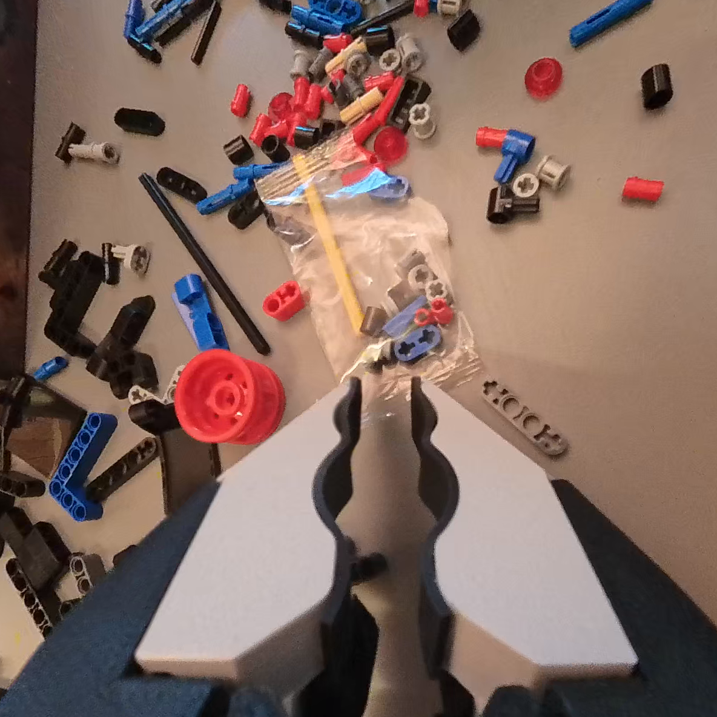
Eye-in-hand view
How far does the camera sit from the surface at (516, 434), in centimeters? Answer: Approximately 14.4cm.
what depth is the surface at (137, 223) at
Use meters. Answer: 0.219m from the camera.
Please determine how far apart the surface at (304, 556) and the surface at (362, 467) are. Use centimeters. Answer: I get 8.5cm.
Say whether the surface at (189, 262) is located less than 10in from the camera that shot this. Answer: Yes
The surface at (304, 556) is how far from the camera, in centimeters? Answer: About 7.5cm.
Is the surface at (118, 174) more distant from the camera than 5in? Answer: Yes
